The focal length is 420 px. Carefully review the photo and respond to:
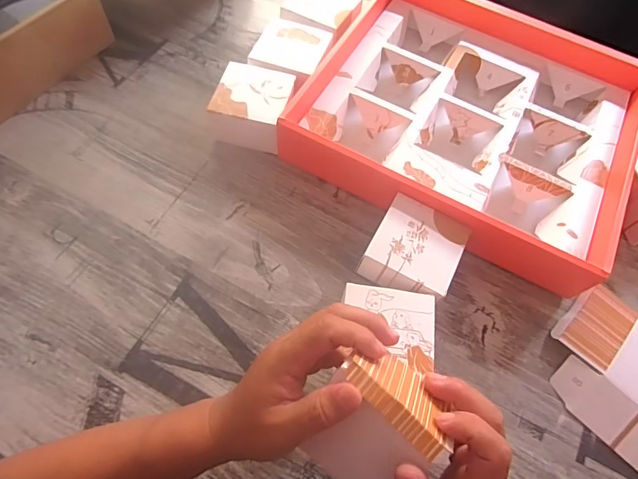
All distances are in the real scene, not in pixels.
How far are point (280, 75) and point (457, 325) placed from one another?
0.36 meters

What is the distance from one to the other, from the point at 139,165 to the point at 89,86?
0.494ft

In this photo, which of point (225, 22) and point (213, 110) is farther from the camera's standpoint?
point (225, 22)

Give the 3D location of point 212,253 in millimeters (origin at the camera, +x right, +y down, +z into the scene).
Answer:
(-117, 15, 464)

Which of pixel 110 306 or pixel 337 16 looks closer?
pixel 110 306

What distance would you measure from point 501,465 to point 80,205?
477 mm

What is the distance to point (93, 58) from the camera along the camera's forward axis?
1.887 ft

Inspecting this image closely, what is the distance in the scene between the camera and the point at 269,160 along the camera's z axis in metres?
0.52

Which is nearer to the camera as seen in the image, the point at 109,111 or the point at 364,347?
the point at 364,347

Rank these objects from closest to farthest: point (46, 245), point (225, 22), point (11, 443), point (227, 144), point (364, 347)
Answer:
point (364, 347) → point (11, 443) → point (46, 245) → point (227, 144) → point (225, 22)

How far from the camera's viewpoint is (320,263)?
46.8 centimetres

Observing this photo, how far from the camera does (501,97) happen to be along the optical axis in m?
0.58

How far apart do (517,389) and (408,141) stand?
0.29 m

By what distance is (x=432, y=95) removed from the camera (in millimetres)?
542

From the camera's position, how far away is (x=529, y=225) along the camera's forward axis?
0.50m

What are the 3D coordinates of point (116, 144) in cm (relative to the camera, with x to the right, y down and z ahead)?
(-24.9, -11.6, 51.8)

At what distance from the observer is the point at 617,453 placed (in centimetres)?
40.0

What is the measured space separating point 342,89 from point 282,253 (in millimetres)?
222

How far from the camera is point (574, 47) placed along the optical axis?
567 mm

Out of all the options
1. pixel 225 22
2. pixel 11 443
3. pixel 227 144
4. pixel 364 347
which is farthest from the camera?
pixel 225 22

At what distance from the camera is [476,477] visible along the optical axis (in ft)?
0.88

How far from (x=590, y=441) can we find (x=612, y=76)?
45.7 centimetres

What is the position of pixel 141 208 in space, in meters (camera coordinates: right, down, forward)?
(-0.202, -0.036, 0.481)
